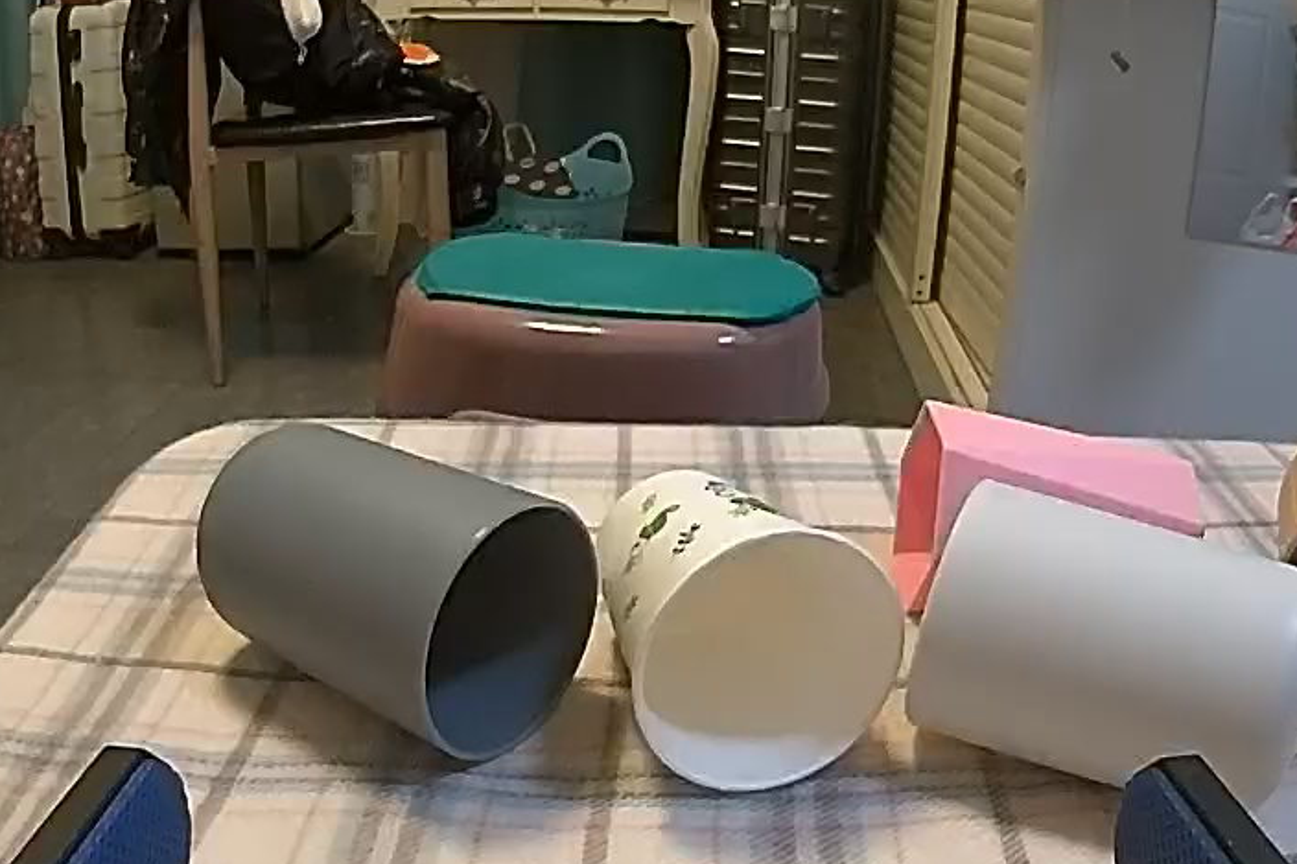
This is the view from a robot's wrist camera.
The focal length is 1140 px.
> Which way should the grey cup seen at (397, 588) be pushed to move it toward the nearest side edge of the photo, left or right?
Left.
> If x runs from the photo's left edge rightward, is the plain white cup seen at (1115, 634)'s x minus the grey cup seen at (397, 588)'s x negative?
No.
> Would the plain white cup seen at (1115, 634) be in the half of this photo touching the neighbouring image if the neighbour went on the left?
No.
